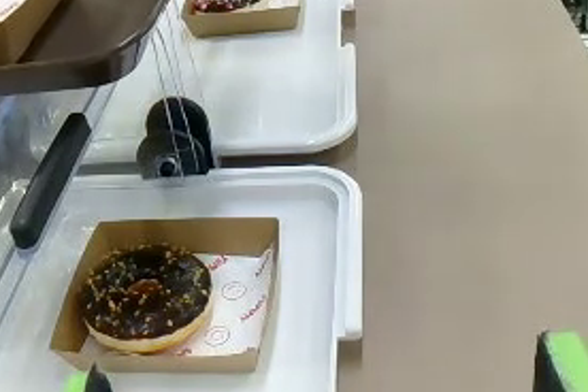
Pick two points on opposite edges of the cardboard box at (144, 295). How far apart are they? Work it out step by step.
Physical size ≈ 14.7 cm
Endpoints: (67, 295), (275, 295)
Size in pixels = 275 - 67 = 208 px
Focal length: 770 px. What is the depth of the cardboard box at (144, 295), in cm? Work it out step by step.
Distance = focal length · physical size / size in pixels = 770 · 14.7 / 208 = 54.4 cm
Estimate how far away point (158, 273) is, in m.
0.536
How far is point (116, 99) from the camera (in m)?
0.775
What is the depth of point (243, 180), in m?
0.622
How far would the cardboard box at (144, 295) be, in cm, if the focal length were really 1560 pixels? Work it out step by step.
Distance = focal length · physical size / size in pixels = 1560 · 14.7 / 208 = 110.2 cm
